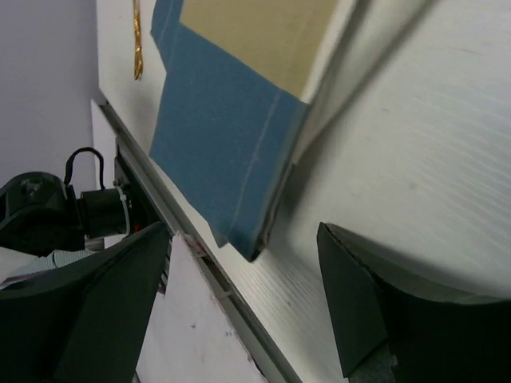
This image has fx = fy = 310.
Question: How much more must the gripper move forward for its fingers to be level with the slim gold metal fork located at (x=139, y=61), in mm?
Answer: 254 millimetres

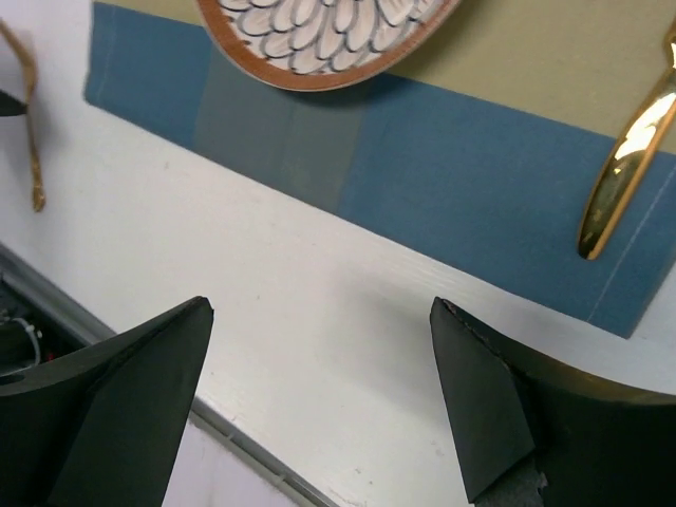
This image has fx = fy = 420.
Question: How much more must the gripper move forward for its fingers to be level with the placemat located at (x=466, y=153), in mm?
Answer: 116 millimetres

